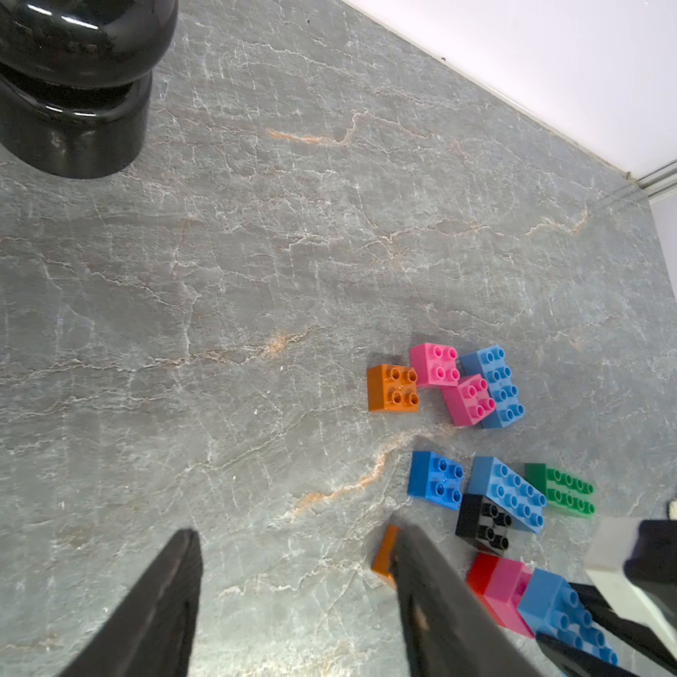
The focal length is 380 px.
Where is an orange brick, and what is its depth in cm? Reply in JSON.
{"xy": [394, 391], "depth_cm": 28.2}
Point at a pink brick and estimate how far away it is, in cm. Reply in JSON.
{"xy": [431, 358], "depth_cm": 30.8}
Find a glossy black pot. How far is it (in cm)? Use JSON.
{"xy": [58, 60], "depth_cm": 16.2}
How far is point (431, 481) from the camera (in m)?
0.279
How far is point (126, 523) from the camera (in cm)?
20.4
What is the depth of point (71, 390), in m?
0.208
